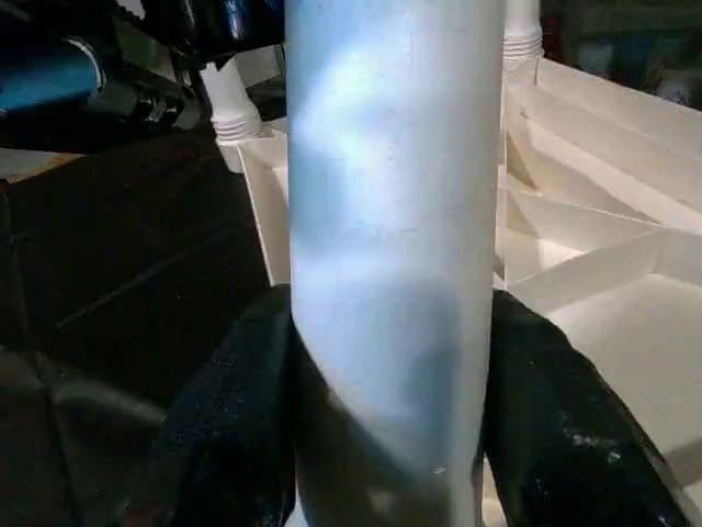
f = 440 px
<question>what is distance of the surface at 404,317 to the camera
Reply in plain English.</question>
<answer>2.8 in from the camera.</answer>
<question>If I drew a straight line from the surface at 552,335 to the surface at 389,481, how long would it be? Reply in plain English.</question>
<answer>Just about 1.5 in.</answer>
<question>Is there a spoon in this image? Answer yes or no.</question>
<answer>no</answer>
